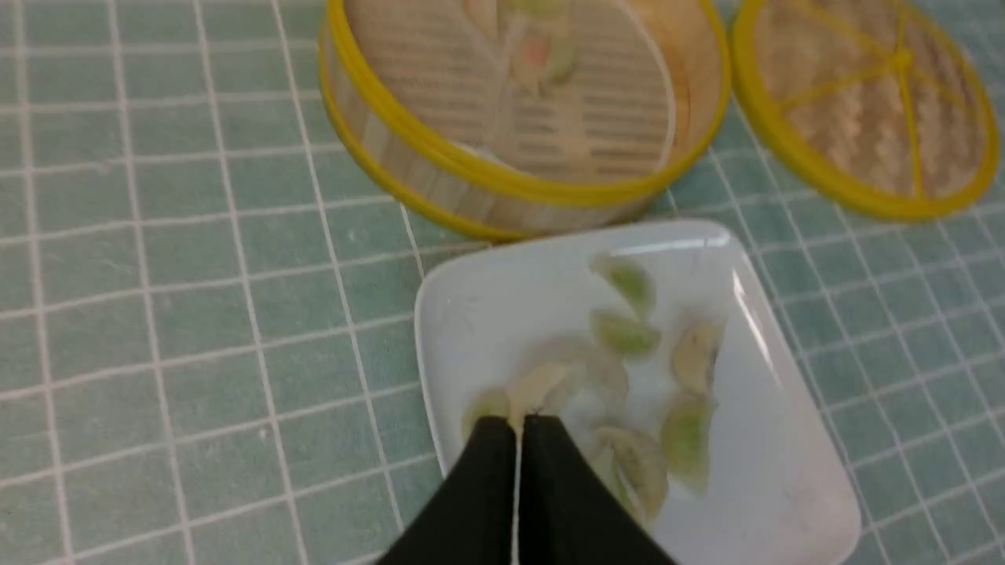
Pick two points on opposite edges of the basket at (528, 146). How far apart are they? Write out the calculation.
Actual size ≈ 25.9 cm
Edges: (330, 120), (721, 120)
Apparent size = 721 - 330 = 391 px
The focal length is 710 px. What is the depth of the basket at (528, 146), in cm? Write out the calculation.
Distance from the camera = focal length · actual size / apparent size = 710 · 25.9 / 391 = 47.0 cm
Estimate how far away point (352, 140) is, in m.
0.441
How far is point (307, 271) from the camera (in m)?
0.410
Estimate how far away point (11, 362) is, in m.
0.345
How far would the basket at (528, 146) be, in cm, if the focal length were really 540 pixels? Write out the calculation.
Distance from the camera = focal length · actual size / apparent size = 540 · 25.9 / 391 = 35.8 cm
